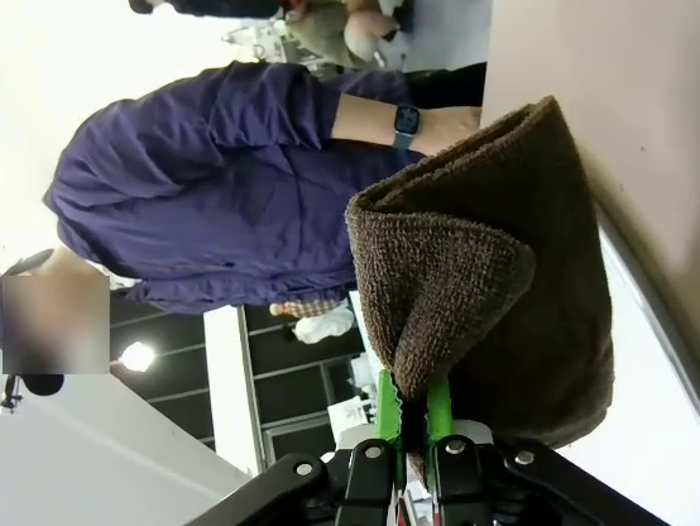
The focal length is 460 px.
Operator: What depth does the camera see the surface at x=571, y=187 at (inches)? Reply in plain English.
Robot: The surface at x=571, y=187 sits 4.7 in from the camera.
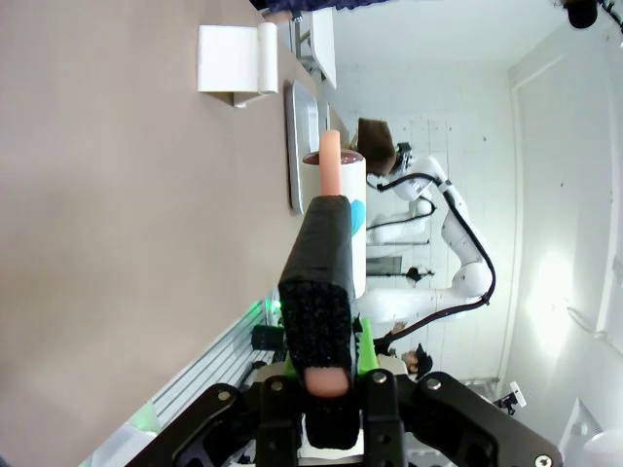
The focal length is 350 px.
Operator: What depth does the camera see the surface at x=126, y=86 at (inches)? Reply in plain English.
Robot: The surface at x=126, y=86 sits 11.2 in from the camera.
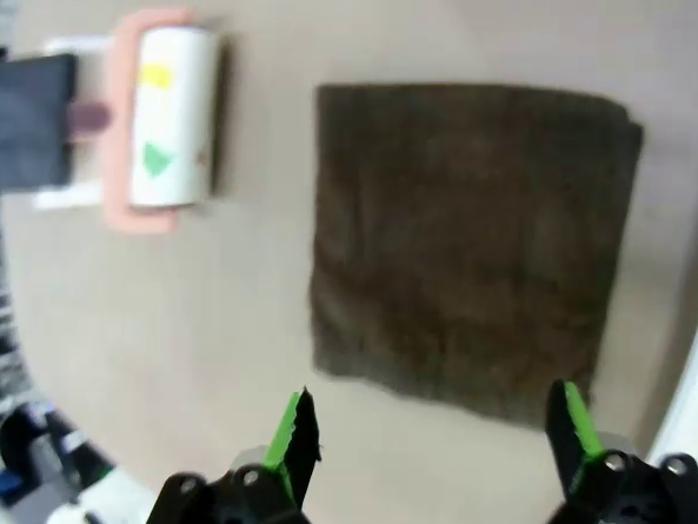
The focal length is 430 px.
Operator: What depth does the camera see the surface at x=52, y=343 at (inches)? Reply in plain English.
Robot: The surface at x=52, y=343 sits 18.2 in from the camera.
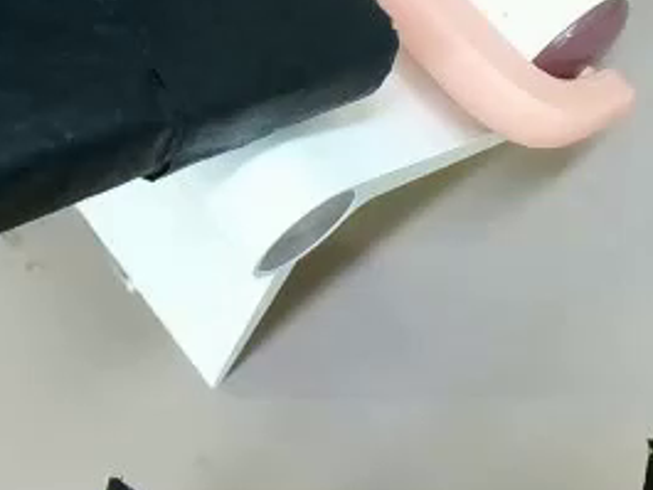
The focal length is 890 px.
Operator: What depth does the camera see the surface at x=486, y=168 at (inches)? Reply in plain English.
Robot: The surface at x=486, y=168 sits 9.4 in from the camera.
